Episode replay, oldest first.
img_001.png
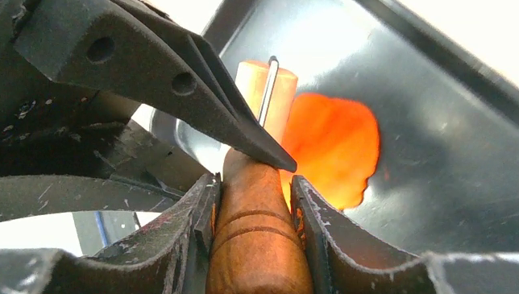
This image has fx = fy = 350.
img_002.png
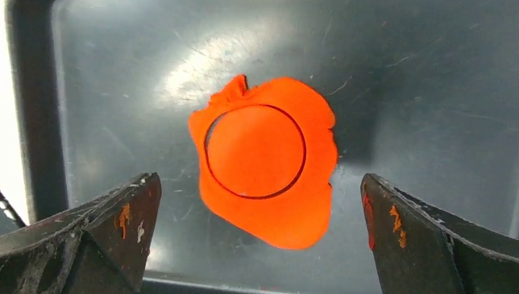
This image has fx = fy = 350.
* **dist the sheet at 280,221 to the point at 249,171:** 41 mm.
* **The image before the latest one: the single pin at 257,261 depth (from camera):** 85 mm.
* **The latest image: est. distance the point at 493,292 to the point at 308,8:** 183 mm.
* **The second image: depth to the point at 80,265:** 90 mm.
